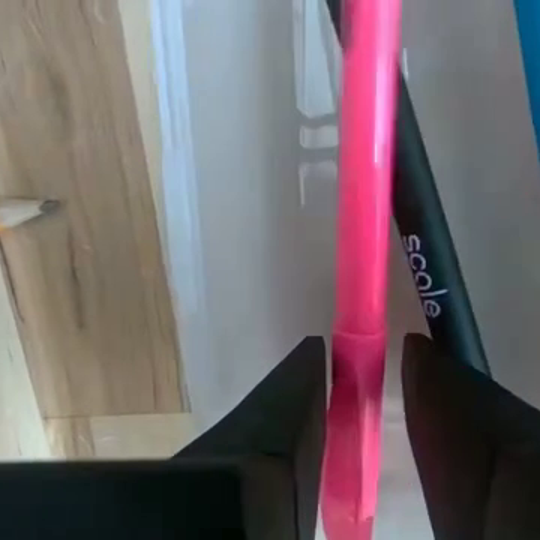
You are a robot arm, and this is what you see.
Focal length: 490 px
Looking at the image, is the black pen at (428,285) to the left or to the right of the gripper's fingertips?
right
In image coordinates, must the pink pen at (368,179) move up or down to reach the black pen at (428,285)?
down
